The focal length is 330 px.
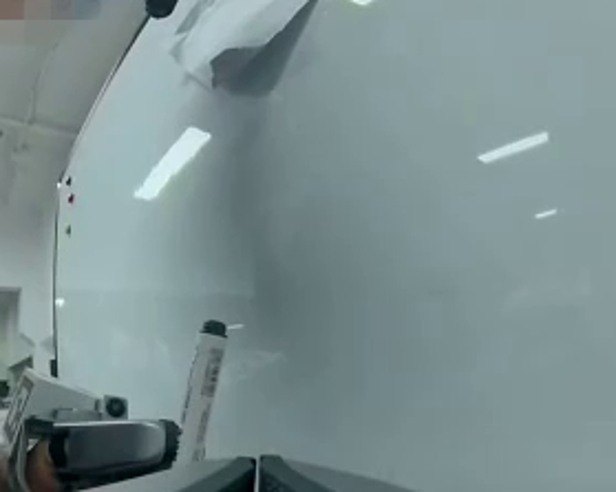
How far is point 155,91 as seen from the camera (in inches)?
17.12

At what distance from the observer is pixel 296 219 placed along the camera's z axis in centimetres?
22.9

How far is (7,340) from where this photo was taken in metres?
3.026

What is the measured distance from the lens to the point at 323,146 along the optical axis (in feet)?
0.735

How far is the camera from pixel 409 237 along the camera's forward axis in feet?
0.581

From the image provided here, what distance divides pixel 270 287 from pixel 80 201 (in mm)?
663

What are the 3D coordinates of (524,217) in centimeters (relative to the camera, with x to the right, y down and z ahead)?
(9.9, -1.5, 14.3)

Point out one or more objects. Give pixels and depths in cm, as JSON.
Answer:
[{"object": "whiteboard", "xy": [508, 248], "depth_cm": 14.5}, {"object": "marker", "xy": [206, 382], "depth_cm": 15.7}]

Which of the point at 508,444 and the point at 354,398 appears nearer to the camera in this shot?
the point at 508,444

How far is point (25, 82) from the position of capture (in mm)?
1747

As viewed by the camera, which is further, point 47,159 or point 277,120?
point 47,159

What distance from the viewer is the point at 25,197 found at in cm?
291.3

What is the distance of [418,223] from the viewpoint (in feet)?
0.575

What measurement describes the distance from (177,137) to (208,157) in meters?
0.083

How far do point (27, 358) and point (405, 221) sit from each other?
465.5 cm

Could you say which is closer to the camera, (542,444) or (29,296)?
(542,444)

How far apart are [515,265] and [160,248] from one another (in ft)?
1.110

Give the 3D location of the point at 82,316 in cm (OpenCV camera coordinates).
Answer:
(-44.7, 13.1, 56.1)
